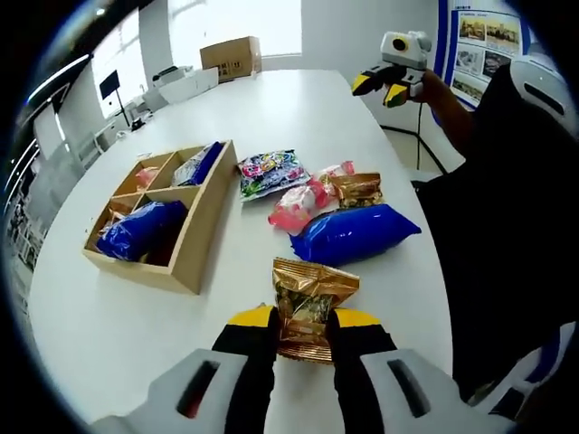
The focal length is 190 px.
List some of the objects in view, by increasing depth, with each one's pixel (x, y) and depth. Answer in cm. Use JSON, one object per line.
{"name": "wooden compartment box", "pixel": [180, 266], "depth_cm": 12.9}
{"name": "blue snack packet", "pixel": [335, 239], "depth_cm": 14.4}
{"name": "blue snack packet", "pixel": [194, 172], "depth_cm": 18.4}
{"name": "pink candy packet", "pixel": [297, 207], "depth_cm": 18.5}
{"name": "pink candy packet", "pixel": [146, 175], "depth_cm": 20.8}
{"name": "colorful candy packet", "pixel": [262, 174], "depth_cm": 22.5}

